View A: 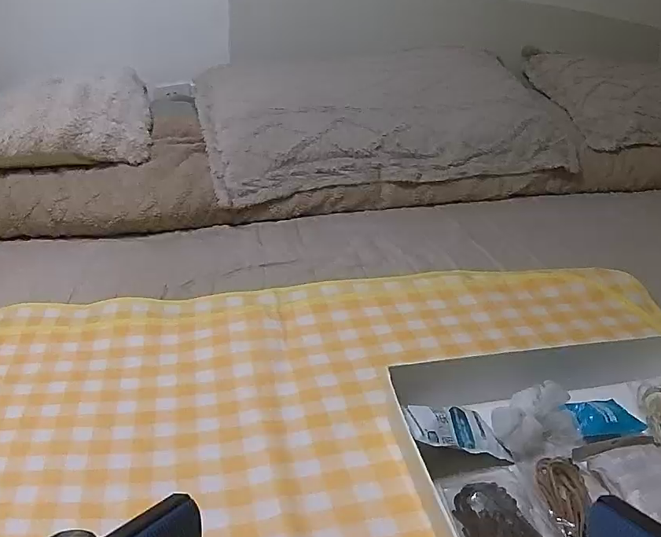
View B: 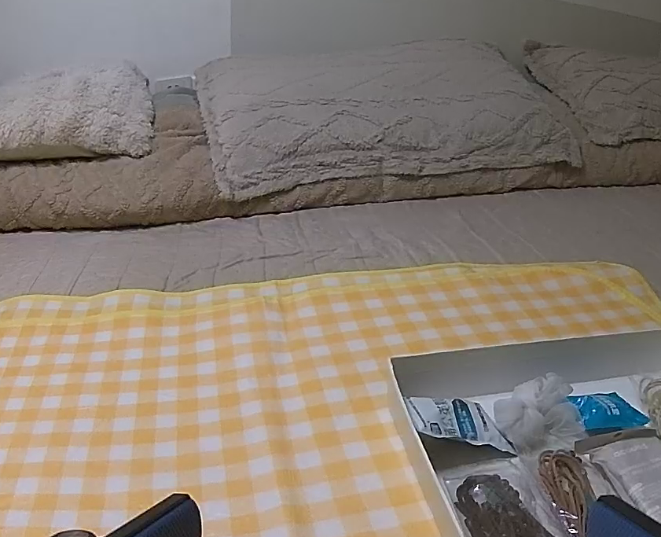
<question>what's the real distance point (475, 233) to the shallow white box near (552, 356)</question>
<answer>It's about 403 mm.</answer>
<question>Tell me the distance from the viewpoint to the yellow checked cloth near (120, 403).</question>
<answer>About 513 mm from the camera.</answer>
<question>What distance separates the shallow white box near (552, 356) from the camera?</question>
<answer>It's about 507 mm away.</answer>
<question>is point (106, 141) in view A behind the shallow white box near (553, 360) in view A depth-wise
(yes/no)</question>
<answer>Yes.</answer>
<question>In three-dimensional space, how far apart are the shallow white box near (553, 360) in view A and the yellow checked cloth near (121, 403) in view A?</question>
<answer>approx 409 mm</answer>
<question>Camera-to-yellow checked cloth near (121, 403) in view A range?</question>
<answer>The depth is 525 mm.</answer>
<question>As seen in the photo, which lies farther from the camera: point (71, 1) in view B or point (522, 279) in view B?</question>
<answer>Point (71, 1) in view B, it's more distant.</answer>
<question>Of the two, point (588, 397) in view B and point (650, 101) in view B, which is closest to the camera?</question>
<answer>Point (588, 397) in view B, I think.</answer>
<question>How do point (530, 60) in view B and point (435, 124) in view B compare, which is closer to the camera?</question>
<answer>Going with point (435, 124) in view B.</answer>
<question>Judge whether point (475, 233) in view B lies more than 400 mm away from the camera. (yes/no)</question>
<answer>Yes.</answer>
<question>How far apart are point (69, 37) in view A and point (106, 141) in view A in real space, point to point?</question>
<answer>About 417 mm, straight-line.</answer>
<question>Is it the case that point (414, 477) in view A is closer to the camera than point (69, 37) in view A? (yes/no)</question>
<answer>Yes.</answer>
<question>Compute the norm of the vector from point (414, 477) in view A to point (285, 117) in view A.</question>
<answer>My estimate is 773 mm.</answer>
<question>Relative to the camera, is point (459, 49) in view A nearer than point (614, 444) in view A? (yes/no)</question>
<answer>No.</answer>
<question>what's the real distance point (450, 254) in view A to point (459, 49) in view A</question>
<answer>673 mm</answer>
